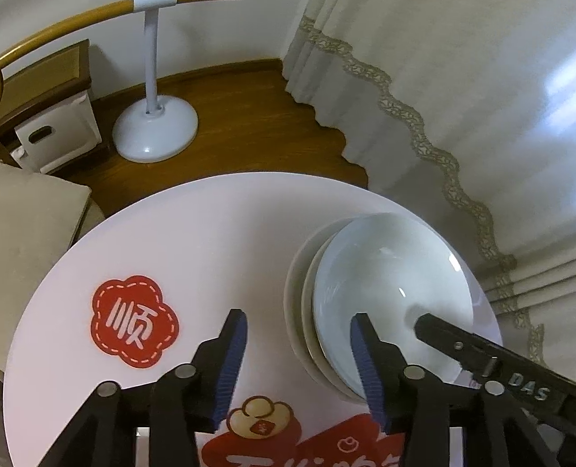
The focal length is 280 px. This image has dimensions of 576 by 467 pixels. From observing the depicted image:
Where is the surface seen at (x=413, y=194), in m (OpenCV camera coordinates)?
(0.472, -0.151, 0.973)

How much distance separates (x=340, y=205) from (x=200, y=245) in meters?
0.142

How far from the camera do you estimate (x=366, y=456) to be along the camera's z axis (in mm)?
187

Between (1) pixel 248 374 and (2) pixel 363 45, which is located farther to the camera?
(2) pixel 363 45

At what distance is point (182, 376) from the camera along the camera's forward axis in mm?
73

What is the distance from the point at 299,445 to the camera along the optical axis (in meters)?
0.179

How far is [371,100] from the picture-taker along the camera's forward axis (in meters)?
0.950

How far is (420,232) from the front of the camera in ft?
0.635

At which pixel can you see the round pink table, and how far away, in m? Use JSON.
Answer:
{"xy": [189, 239], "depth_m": 0.218}

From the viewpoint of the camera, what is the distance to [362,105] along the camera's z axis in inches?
39.35

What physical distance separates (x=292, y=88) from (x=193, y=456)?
55.20 inches

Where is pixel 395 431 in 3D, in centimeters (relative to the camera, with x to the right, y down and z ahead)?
(3.2, 5.9, 6.3)

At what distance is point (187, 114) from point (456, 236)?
45.17 inches

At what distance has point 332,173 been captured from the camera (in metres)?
1.170

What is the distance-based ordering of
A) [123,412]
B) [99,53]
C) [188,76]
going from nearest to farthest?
[123,412], [99,53], [188,76]

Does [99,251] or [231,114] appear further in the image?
[231,114]

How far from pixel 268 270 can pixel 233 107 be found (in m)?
1.147

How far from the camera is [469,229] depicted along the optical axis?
803 millimetres
